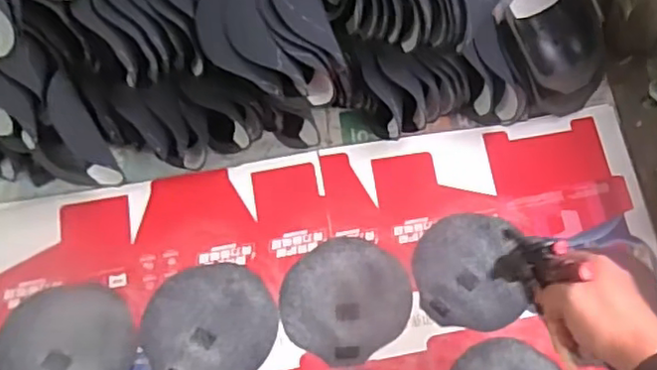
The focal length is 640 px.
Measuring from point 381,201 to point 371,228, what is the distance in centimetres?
3.7

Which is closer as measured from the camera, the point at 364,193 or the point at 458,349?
the point at 458,349

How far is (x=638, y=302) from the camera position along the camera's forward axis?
18.23 inches

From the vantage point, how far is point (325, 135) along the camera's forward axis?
884mm

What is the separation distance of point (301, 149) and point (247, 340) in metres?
0.260

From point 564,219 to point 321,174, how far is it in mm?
318

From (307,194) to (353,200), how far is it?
0.059 meters

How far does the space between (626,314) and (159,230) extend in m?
0.584

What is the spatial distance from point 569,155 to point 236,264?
1.482ft

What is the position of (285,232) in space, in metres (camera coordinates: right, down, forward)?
(-0.048, 0.061, 0.821)

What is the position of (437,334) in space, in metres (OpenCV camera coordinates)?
(0.128, 0.176, 0.734)

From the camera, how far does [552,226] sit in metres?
0.777

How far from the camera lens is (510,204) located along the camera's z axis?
793 millimetres

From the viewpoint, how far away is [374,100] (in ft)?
2.728

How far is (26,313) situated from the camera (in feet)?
2.715

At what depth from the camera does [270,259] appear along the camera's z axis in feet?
2.645

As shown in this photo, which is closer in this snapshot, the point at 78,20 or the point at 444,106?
the point at 78,20

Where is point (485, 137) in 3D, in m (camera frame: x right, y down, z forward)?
(0.213, -0.064, 0.847)

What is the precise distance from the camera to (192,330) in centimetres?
78.1

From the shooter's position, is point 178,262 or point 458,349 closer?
point 458,349

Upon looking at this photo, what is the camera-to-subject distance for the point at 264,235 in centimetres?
82.3
